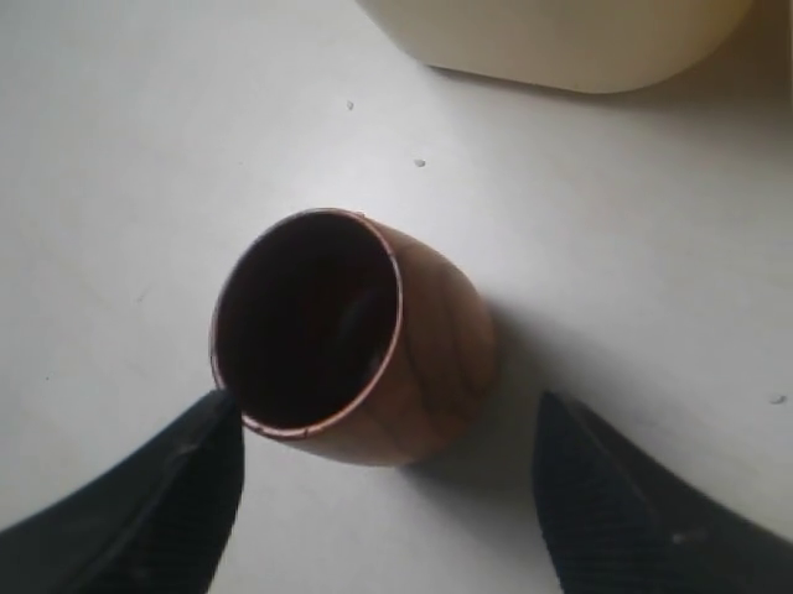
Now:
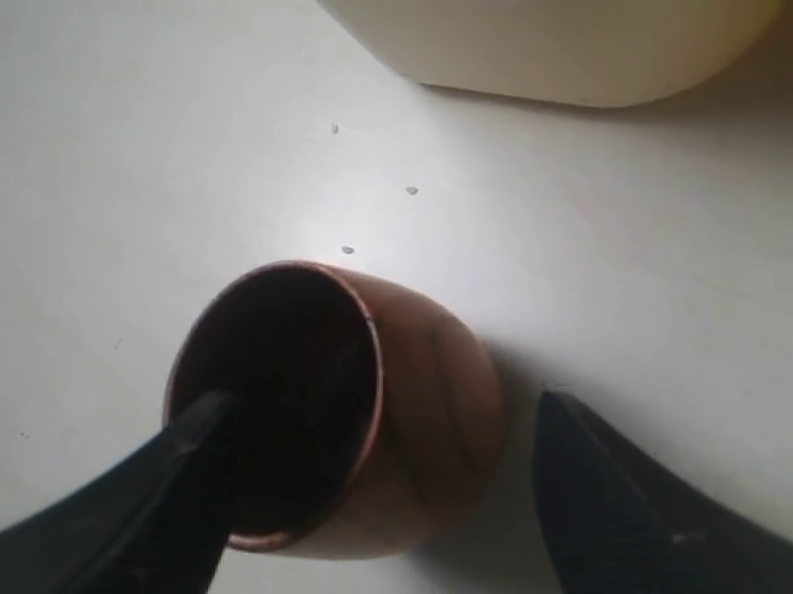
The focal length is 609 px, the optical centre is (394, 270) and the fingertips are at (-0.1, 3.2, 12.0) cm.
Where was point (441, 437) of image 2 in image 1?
[446, 358]
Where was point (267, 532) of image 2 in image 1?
[290, 427]
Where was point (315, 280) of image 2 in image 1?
[344, 224]
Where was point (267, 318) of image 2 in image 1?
[298, 261]
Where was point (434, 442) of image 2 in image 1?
[440, 361]
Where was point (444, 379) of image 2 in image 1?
[450, 311]
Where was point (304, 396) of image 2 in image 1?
[322, 335]
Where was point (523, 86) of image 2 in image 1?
[523, 70]
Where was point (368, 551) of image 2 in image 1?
[380, 451]
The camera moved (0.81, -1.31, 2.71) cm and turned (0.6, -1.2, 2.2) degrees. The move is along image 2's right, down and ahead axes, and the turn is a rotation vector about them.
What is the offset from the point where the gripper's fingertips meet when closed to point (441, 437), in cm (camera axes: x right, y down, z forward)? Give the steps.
In image 1: (446, 358)
Lens distortion: small
With the camera's turn undone = (446, 358) rotated by (-0.6, 1.2, -2.2) degrees = (462, 362)
Parallax in y = 362 - 437 = -75 px
Pixels from centre = 362 - 270 = 92 px
Depth = (focal length * move down - pixels from centre * move ahead) / parallax = (609 * (-1.31) - 92 * 2.71) / (-75) = (-797.79 - 249.32) / (-75) = -1047.11 / (-75) = 14.0 cm
Right of the camera = (x - centre x) * depth / focal length = (441 - 394) * 14.0 / 609 = 1.1 cm
Down from the camera = (y - centre y) * depth / focal length = (437 - 270) * 14.0 / 609 = 3.8 cm
From the fingertips = (right, down, depth) - fingertips = (1.1, 3.8, 14.0) - (-0.1, 3.2, 12.0) = (1.2, 0.6, 2.0) cm
Between the fingers? no
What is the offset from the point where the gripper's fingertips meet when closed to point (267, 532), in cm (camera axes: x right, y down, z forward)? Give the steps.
In image 1: (290, 427)
Lens distortion: small
With the camera's turn undone = (290, 427) rotated by (-0.6, 1.2, -2.2) degrees = (309, 437)
Parallax in y = 437 - 532 = -95 px
Pixels from centre = 437 - 270 = 167 px
Depth = (focal length * move down - pixels from centre * move ahead) / parallax = (609 * (-1.31) - 167 * 2.71) / (-95) = (-797.79 - 452.57) / (-95) = -1250.36 / (-95) = 13.2 cm
Right of the camera = (x - centre x) * depth / focal length = (267 - 394) * 13.2 / 609 = -2.8 cm
Down from the camera = (y - centre y) * depth / focal length = (532 - 270) * 13.2 / 609 = 5.7 cm
From the fingertips = (right, down, depth) - fingertips = (-2.8, 5.7, 13.2) - (-0.1, 3.2, 12.0) = (-2.7, 2.5, 1.2) cm
Between the fingers? no
